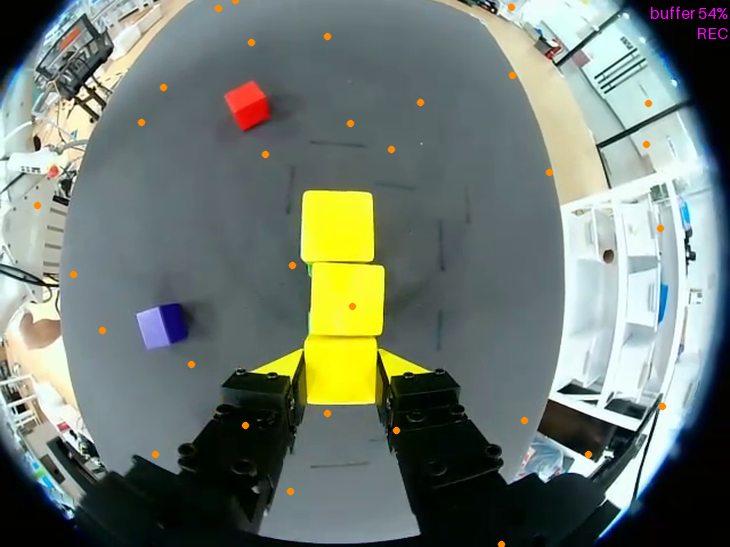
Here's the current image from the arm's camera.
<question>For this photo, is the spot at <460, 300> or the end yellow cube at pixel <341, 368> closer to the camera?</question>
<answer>The end yellow cube at pixel <341, 368></answer>
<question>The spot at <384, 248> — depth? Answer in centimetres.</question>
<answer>About 19.0 centimeters</answer>
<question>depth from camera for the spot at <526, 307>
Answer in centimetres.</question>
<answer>About 20.7 centimeters</answer>
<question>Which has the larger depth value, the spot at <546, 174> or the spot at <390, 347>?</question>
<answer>The spot at <546, 174></answer>
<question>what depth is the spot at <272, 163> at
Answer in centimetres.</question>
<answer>About 18.3 centimeters</answer>
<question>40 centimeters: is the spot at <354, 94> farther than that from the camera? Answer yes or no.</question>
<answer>No</answer>
